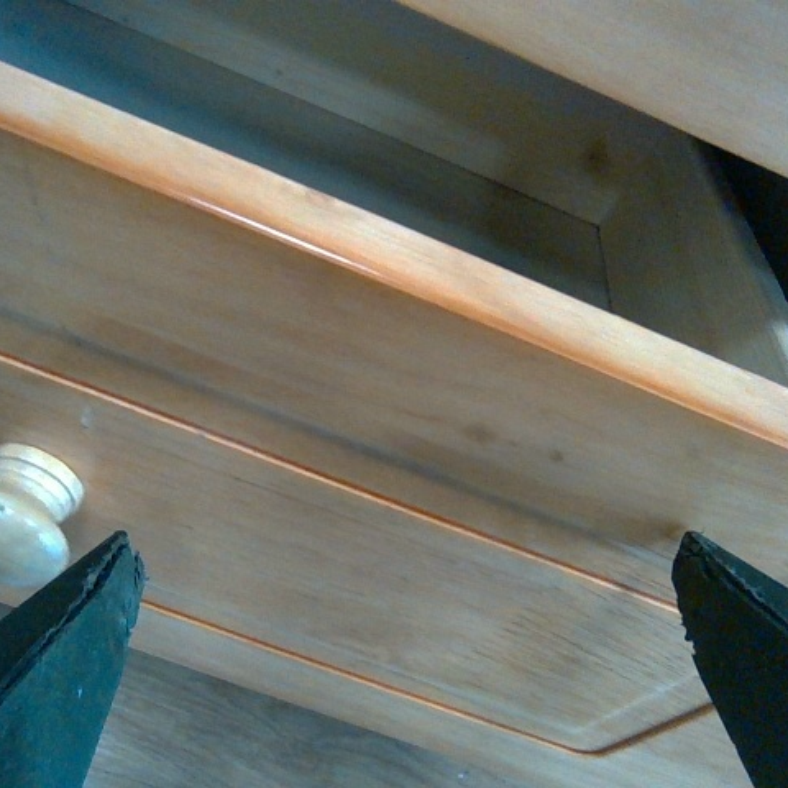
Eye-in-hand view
**Measure the gap from the fingertips to the knob @ x=4, y=514. In cm, please. No need to be exact.**
7

**What is the distance between the camera and the drawer @ x=388, y=462? In cm, please. No need to be exact.**
10

